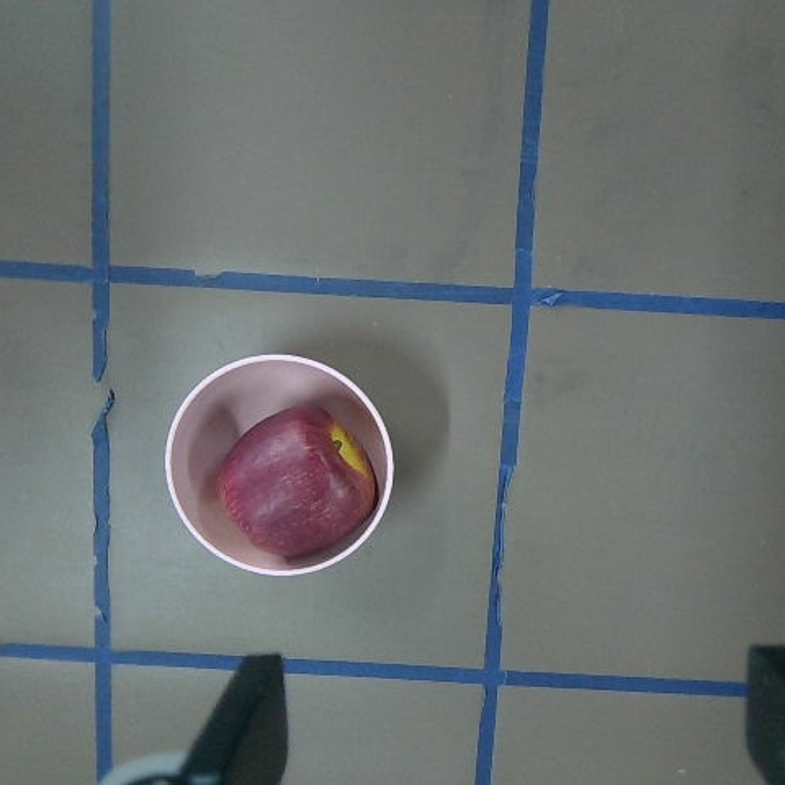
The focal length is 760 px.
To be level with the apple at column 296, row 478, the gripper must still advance 224 millimeters.
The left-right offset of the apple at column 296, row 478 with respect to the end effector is 94 millimeters to the left.
